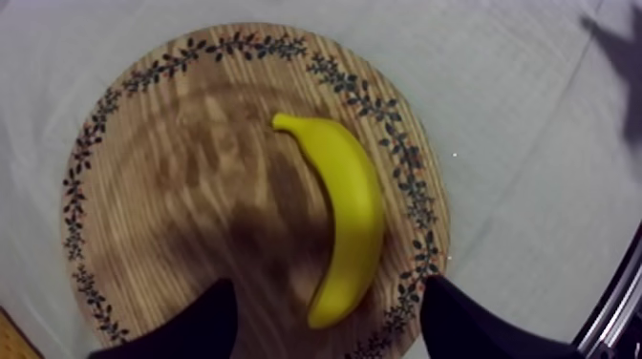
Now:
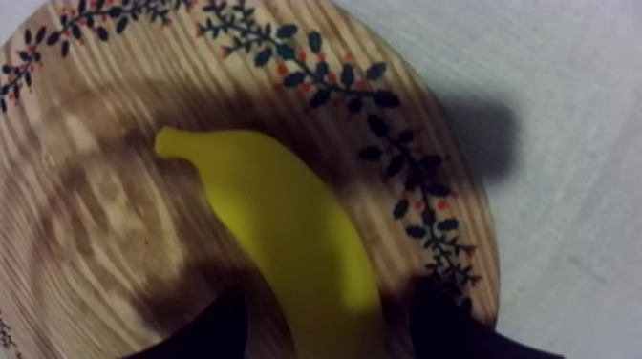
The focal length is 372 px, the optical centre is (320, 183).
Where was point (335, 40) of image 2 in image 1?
[374, 86]
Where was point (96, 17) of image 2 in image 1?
[245, 46]
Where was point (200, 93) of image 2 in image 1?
[301, 100]
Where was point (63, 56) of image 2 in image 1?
[216, 61]
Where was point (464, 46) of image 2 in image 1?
[436, 98]
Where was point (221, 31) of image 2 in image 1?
[319, 71]
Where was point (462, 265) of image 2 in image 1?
[428, 209]
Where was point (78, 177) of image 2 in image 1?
[205, 134]
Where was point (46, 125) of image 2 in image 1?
[189, 98]
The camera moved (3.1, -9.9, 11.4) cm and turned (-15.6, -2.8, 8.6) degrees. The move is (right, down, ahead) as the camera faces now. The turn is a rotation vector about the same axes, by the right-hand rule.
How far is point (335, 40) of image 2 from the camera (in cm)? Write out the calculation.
Same point in image 1: (374, 86)
Lens distortion: too large to triangulate
Depth by eye ≈ 12.9 cm
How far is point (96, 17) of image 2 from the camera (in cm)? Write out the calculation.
Same point in image 1: (245, 46)
Lens distortion: too large to triangulate
Depth by eye ≈ 13.4 cm
